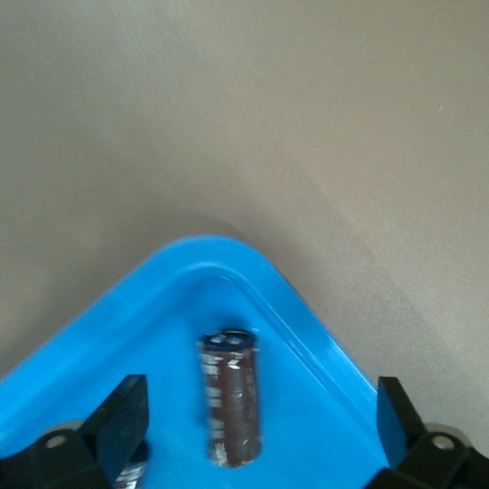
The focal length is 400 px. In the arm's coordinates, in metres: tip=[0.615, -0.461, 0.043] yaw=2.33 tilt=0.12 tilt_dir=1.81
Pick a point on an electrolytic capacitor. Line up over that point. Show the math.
Electrolytic capacitor: at (229, 394)
Spot straight below the gripper: (260, 370)
Gap right in the image ≈ -0.015 m
Gap up in the image ≈ -0.007 m
Image right, in the arm's axes = (cos(yaw), sin(yaw)) = (cos(2.33), sin(2.33)) = (-0.688, 0.725)
Image up, in the arm's axes = (-sin(yaw), cos(yaw)) = (-0.725, -0.688)
Move = gap right × image right + gap up × image up = -0.015 × (-0.688, 0.725) + (-0.007) × (-0.725, -0.688) = (0.015, -0.006) m
New position = tip + move = (0.615, -0.461) + (0.015, -0.006) = (0.630, -0.467) m
Distance to move = √(0.015² + (-0.006)²) = 0.016 m
Lined up to begin with (within 0.02 m)? 0.016 < 0.02, so yes
